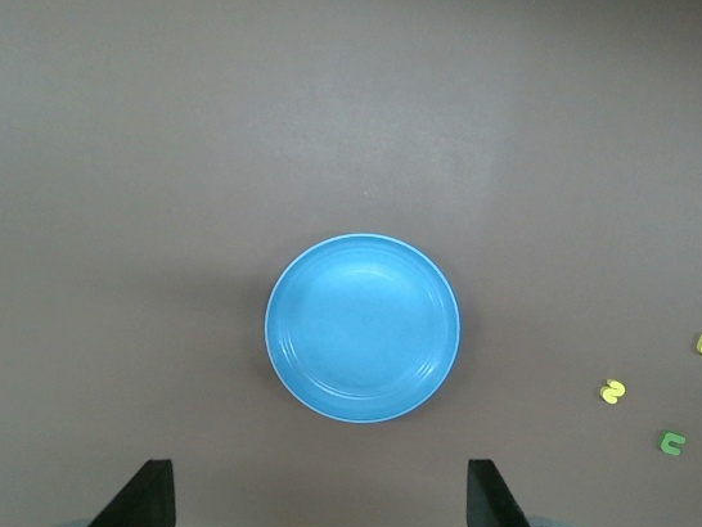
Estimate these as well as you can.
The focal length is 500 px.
Input: Which way must you shift to be aligned with the blue plate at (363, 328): left or right?
Output: Pretty sure it's right.
Input: Would a 200 mm advance of the TCP along its approach vector fall short of the blue plate? Answer yes or no.
Output: Yes.
